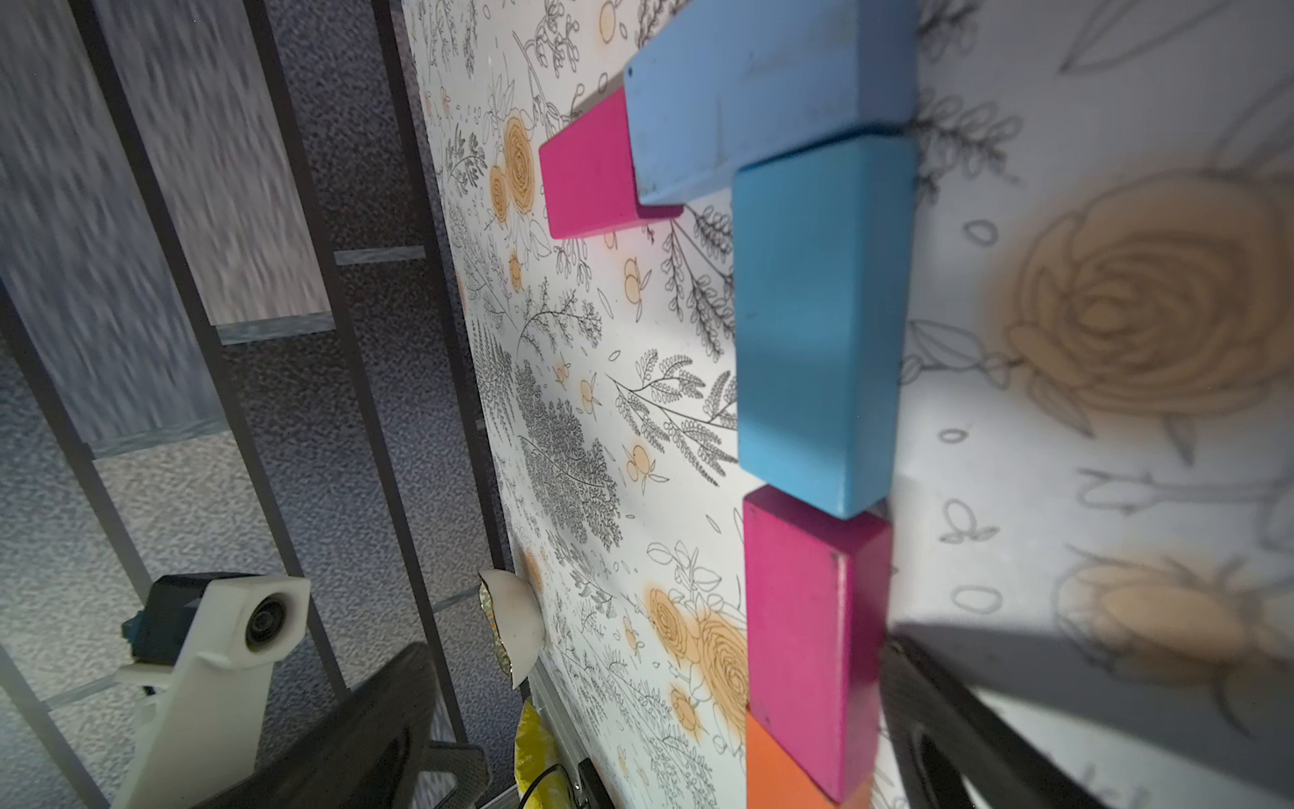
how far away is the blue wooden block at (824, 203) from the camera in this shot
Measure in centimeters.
7 centimeters

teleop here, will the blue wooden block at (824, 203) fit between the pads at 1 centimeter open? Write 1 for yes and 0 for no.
0

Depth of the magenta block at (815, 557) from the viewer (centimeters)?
9 centimeters

